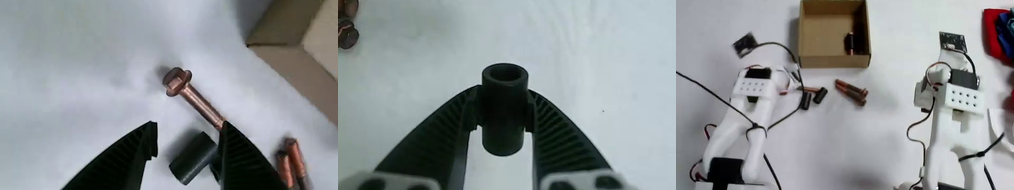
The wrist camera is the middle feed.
true width of the held sleeve at (x=505, y=115) (centimetres) = 2.0
the held sleeve at (x=505, y=115) len (centimetres) = 4.3
the held sleeve at (x=505, y=115) camera depth (centimetres) = 12.0
